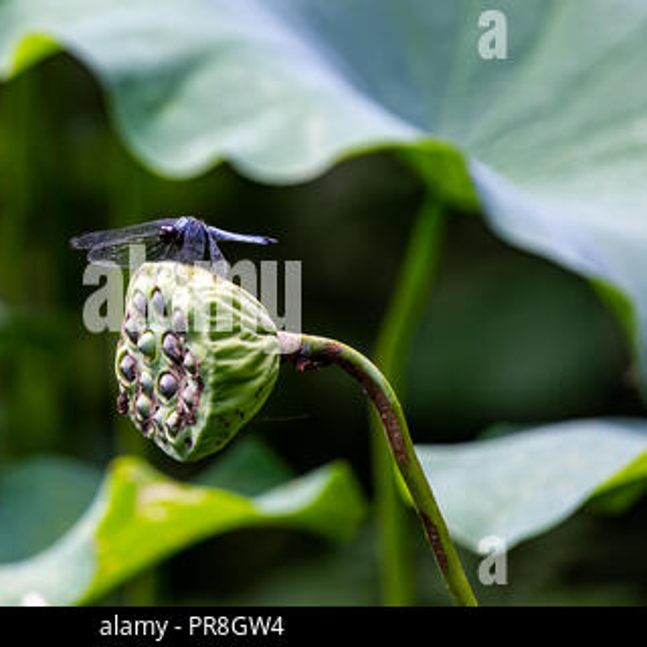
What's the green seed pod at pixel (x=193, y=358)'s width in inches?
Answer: 2.5 inches
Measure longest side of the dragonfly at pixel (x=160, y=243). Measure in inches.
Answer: 2.8 inches
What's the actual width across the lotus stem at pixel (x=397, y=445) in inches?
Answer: 0.3 inches
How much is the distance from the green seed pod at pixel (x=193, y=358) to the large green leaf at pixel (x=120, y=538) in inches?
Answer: 12.4 inches
